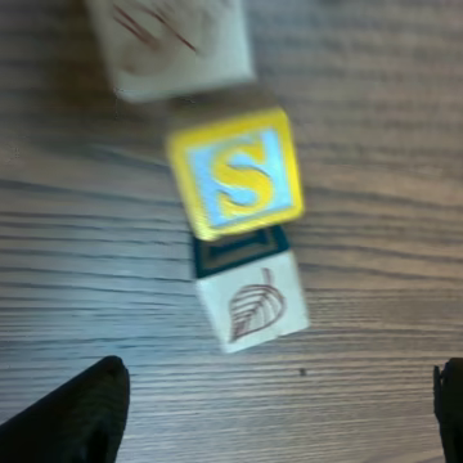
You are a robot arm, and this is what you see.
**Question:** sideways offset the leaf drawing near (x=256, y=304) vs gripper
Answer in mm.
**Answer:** 6 millimetres to the left

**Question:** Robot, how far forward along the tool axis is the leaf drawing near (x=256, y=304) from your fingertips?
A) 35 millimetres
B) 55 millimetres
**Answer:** A

